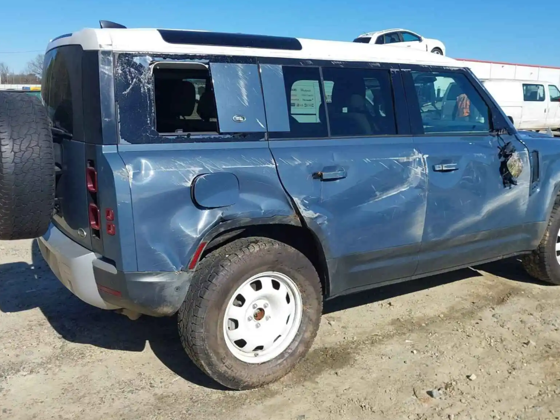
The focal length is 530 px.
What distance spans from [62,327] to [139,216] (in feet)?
6.17

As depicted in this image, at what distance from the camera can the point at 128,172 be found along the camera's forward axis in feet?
9.20

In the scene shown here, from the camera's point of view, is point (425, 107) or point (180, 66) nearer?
point (180, 66)

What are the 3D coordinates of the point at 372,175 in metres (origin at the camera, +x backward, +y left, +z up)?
(-3.58, -0.62, 0.23)

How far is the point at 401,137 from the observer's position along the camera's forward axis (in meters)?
3.82

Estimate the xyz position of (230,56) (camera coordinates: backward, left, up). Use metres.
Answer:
(-3.19, 0.30, 0.92)

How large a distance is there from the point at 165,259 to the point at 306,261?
3.00ft

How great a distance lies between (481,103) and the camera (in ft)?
14.2

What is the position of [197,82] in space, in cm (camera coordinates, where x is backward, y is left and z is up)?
(-319, 49, 76)

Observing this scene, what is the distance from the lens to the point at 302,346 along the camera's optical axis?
3475mm

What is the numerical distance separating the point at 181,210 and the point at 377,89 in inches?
68.6

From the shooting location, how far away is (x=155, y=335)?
411 centimetres

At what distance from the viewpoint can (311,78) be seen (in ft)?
11.5

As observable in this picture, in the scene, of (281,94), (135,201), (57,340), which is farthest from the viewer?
(57,340)

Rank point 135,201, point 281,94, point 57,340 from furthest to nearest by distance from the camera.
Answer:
point 57,340 > point 281,94 > point 135,201

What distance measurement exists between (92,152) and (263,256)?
3.68 ft

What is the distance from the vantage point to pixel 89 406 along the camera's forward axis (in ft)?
10.4

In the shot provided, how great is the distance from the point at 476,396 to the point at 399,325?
1057mm

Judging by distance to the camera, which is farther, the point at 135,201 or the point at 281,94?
the point at 281,94

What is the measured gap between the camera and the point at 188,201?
2952mm

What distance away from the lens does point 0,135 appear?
116 inches

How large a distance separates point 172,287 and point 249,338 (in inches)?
25.3

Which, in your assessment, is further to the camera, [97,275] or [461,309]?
[461,309]
